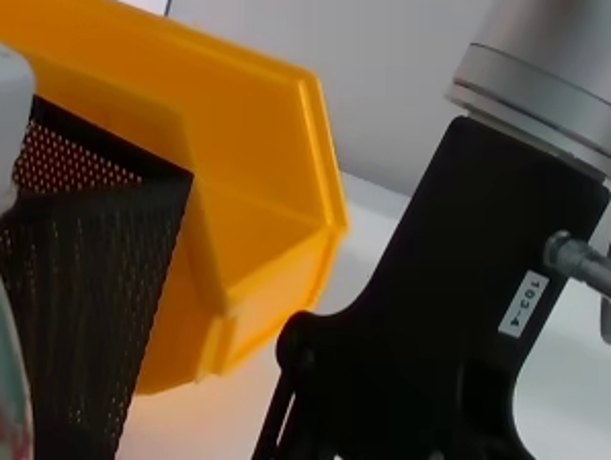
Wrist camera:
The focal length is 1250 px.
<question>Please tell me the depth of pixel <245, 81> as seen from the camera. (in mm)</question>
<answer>Approx. 542 mm</answer>
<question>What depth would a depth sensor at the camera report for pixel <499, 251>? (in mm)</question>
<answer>Approx. 321 mm</answer>
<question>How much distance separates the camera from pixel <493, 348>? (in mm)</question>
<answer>Approx. 324 mm</answer>
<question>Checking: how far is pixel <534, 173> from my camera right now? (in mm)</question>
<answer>Approx. 319 mm</answer>
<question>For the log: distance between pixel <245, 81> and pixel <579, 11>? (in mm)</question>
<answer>Approx. 246 mm</answer>
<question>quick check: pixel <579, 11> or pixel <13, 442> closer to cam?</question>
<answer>Pixel <13, 442></answer>
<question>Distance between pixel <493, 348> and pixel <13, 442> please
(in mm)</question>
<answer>Approx. 168 mm</answer>
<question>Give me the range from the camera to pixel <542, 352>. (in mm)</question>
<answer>Approx. 656 mm</answer>
